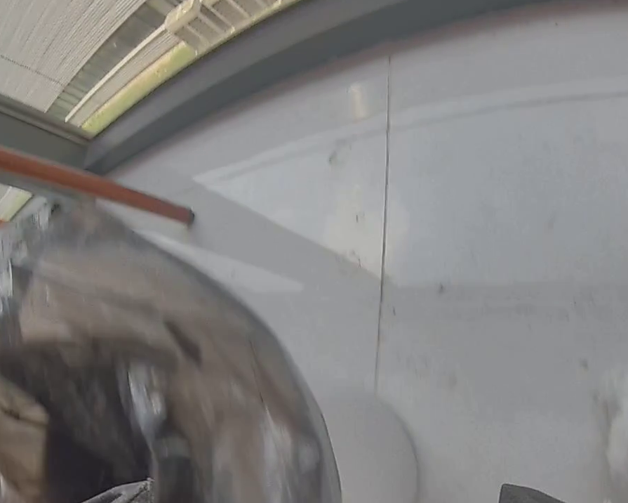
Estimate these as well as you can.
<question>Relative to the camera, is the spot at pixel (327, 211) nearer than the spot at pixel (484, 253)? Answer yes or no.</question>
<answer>No.</answer>
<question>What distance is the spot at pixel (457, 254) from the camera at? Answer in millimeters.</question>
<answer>The depth is 302 millimetres.</answer>
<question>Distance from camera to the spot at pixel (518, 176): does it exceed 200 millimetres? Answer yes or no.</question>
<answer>Yes.</answer>
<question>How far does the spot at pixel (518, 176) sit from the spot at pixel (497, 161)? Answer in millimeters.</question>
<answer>I get 25 millimetres.</answer>
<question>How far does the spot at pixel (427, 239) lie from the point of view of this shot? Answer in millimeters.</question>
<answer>I'd say 322 millimetres.</answer>
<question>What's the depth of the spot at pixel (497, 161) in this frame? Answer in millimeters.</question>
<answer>Roughly 307 millimetres.</answer>
